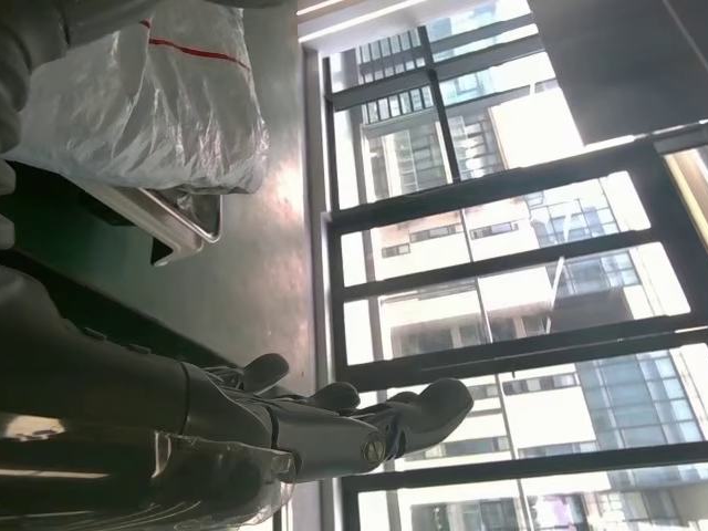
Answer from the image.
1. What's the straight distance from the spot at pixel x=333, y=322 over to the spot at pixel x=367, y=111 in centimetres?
164 centimetres
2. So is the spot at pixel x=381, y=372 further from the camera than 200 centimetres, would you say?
yep
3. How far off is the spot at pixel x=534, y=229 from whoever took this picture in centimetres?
285 centimetres
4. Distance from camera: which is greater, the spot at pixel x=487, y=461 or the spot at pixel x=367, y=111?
the spot at pixel x=367, y=111
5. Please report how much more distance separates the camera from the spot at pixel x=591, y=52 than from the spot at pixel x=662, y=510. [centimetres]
72 centimetres
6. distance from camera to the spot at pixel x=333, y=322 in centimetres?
315 centimetres
